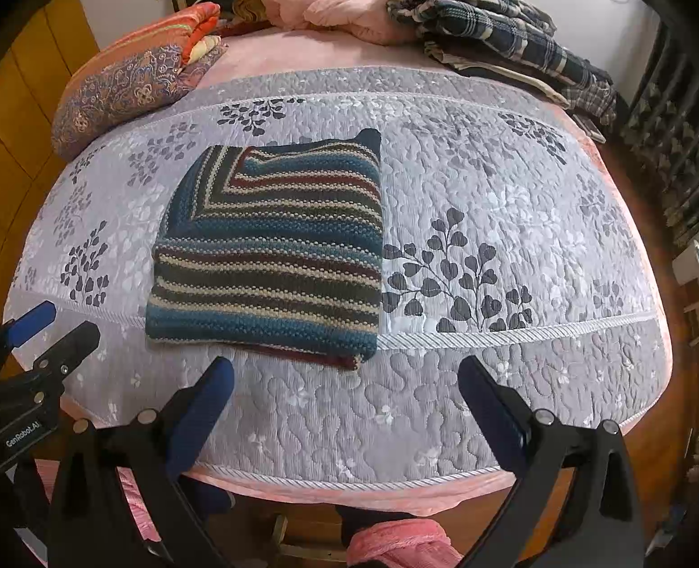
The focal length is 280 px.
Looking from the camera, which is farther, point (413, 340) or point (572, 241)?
point (572, 241)

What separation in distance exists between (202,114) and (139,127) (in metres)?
0.240

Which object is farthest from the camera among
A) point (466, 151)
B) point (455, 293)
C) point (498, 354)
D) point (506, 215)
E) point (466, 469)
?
point (466, 151)

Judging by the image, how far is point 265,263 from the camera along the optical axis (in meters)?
0.244

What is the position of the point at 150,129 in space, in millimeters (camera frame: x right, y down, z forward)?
(-492, -384, 468)

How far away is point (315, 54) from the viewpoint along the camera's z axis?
1.920 feet

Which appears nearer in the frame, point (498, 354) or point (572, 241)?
point (498, 354)

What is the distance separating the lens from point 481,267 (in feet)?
1.002

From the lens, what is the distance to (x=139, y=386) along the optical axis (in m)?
0.251

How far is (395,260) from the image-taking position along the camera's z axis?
31.0cm

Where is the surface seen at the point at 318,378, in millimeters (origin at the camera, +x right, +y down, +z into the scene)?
(-31, 95, 264)

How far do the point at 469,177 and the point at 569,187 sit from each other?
0.759ft

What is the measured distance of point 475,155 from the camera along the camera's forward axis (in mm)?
380

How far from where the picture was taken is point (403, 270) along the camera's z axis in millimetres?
305

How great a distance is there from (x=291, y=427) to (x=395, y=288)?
18.2cm

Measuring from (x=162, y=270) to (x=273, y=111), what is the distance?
393 mm

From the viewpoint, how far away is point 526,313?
0.912ft
